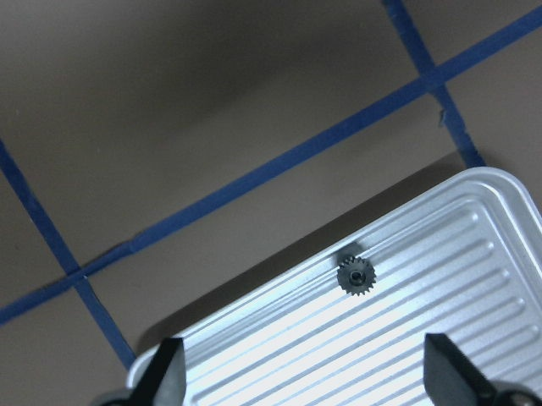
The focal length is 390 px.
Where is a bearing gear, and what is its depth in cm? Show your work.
Position in the image: (356, 277)
Opposite edges: (337, 271), (374, 280)
Size in pixels = √((374 - 337)² + (280 - 271)²) = 38 px
Physical size ≈ 2.1 cm
Depth = focal length · physical size / size in pixels = 390 · 2.1 / 38 = 21.6 cm
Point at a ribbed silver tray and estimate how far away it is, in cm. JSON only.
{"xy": [454, 255], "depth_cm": 22.6}
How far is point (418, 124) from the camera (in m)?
0.22
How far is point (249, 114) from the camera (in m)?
0.23
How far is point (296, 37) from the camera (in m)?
0.22
